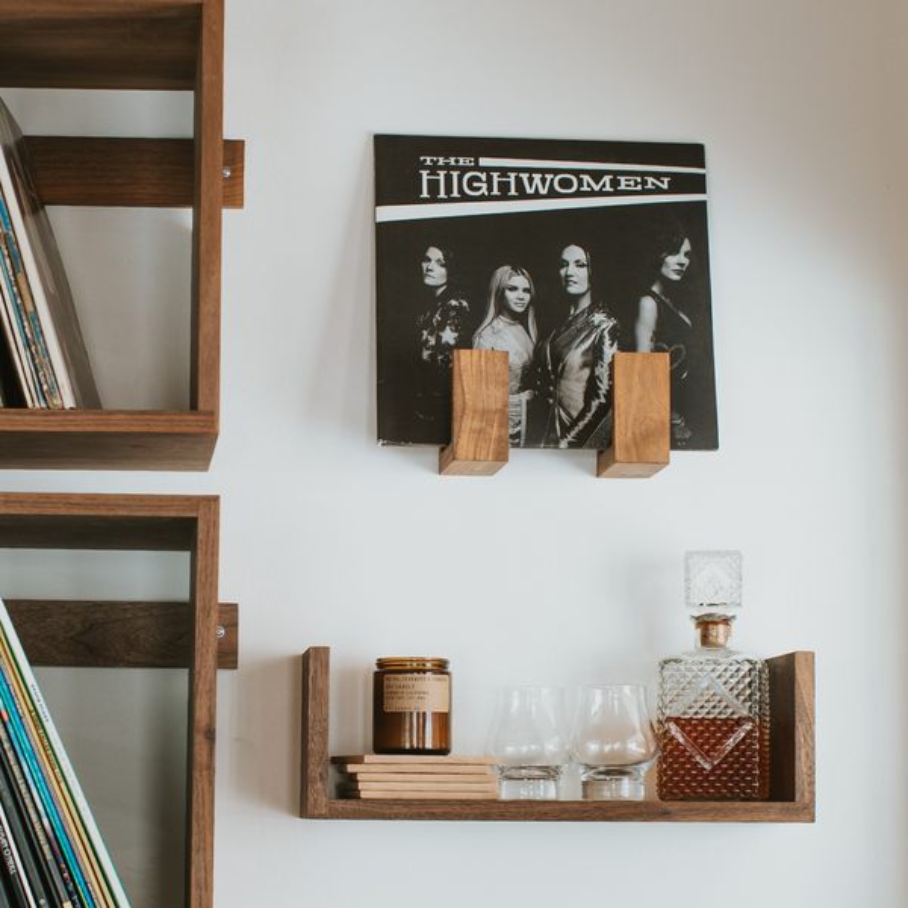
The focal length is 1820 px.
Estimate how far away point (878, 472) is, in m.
1.82
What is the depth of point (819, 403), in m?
1.83
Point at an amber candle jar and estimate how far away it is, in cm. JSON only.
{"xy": [412, 705], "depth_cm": 163.5}
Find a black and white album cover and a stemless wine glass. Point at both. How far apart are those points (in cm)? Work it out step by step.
Black and white album cover: pixel (542, 282), depth: about 179.8 cm
Stemless wine glass: pixel (612, 742), depth: about 164.7 cm
Difference in the image plane: about 43.4 cm
Depth difference = 179.8 - 164.7 = 15.1 cm
Straight-line distance = sqrt(difference in the image plane^2 + depth difference^2) = sqrt(43.4^2 + 15.1^2) = 46.0 cm
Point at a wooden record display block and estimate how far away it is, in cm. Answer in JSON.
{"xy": [639, 416], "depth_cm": 168.4}
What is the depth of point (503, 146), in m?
1.82
